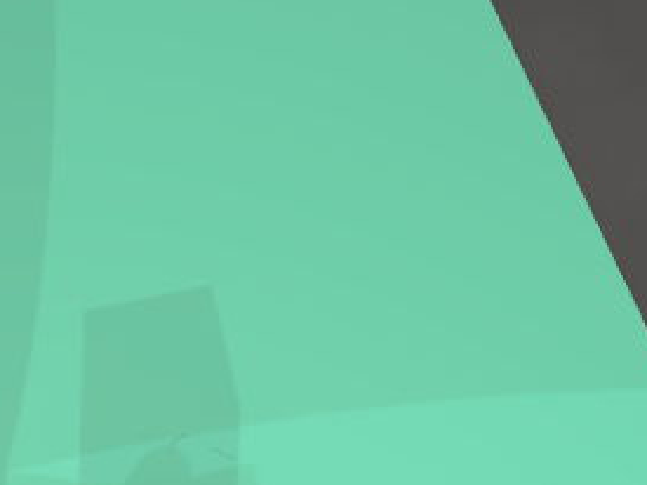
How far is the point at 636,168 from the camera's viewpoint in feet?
0.954

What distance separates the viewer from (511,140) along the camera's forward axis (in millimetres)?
286

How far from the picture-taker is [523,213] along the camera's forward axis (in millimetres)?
281

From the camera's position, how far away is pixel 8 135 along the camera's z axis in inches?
10.57

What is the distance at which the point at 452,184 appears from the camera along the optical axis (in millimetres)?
281

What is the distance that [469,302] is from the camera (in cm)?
27.4

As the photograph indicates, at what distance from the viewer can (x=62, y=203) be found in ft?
0.873
